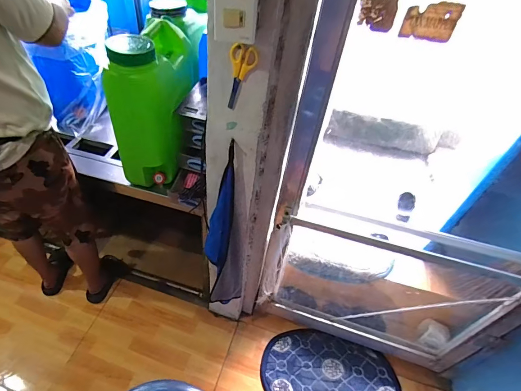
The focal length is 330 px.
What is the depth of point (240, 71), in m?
0.661
